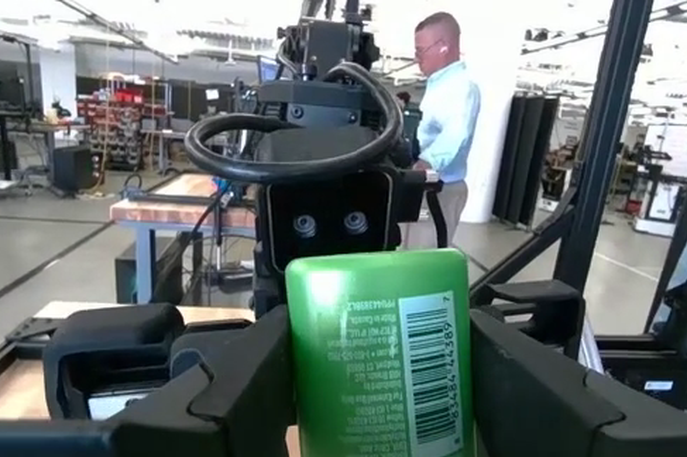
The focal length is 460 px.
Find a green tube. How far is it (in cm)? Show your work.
Pixel: (377, 303)
Endpoints: (296, 385), (469, 377)
Span in pixels = √((469 - 296)² + (385 - 377)²) = 173 px
Physical span ≈ 3.6 cm
Depth = focal length × physical span / span in pixels = 460 × 3.6 / 173 = 9.6 cm
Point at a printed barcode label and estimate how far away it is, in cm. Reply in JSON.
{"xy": [426, 311], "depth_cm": 9.1}
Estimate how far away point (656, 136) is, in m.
5.069
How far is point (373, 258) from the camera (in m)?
0.090
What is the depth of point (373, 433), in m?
0.089
